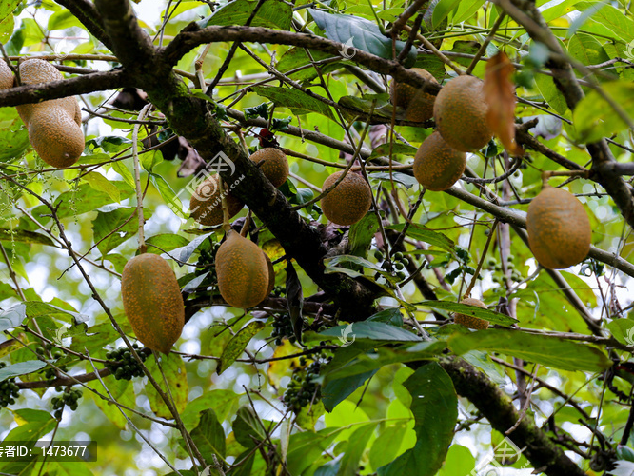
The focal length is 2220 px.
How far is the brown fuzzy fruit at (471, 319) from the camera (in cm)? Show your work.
Edge pixels: (454, 320), (488, 321)
Real size ~ 2.5 cm
Size in pixels = sqrt((488 - 454)**2 + (321 - 320)**2) = 34 px
Distance from the camera = focal length * real size / size in pixels = 2220 * 2.5 / 34 = 163.2 cm
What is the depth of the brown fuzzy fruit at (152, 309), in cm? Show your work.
Edge pixels: (138, 254), (167, 353)
Real size ~ 7.1 cm
Size in pixels = sqrt((167 - 138)**2 + (353 - 254)**2) = 103 px
Distance from the camera = focal length * real size / size in pixels = 2220 * 7.1 / 103 = 153.0 cm
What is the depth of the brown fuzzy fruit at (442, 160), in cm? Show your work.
Edge pixels: (451, 147), (422, 184)
Real size ~ 3.2 cm
Size in pixels = sqrt((451 - 422)**2 + (184 - 147)**2) = 47 px
Distance from the camera = focal length * real size / size in pixels = 2220 * 3.2 / 47 = 151.1 cm
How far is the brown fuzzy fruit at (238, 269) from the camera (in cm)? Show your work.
Edge pixels: (233, 229), (245, 308)
Real size ~ 5.7 cm
Size in pixels = sqrt((245 - 233)**2 + (308 - 229)**2) = 80 px
Distance from the camera = focal length * real size / size in pixels = 2220 * 5.7 / 80 = 158.2 cm
